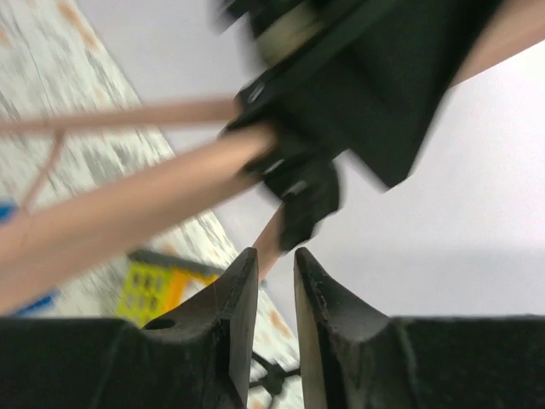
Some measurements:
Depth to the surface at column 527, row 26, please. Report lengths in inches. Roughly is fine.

~4 inches.

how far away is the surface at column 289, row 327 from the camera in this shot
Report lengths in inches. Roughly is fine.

~30 inches.

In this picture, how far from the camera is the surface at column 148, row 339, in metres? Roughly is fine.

~0.04 metres.

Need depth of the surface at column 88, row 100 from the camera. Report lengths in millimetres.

~498 millimetres.

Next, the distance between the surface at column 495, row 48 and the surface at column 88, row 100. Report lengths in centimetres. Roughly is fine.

~51 centimetres.

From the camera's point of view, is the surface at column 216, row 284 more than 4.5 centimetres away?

Yes.

